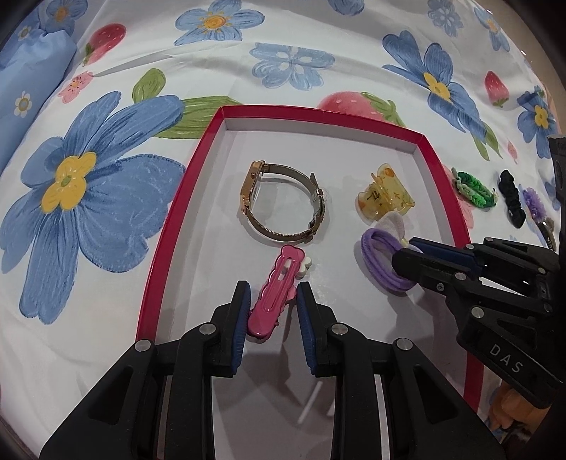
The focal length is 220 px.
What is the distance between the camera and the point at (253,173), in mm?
Depth: 142 millimetres.
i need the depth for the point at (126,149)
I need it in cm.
About 16.0 centimetres.
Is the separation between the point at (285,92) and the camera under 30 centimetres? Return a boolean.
true
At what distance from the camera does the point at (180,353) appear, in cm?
About 6.2 centimetres from the camera.
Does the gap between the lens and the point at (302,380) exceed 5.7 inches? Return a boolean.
false
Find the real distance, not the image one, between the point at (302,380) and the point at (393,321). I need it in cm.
About 6.9 centimetres, straight-line.
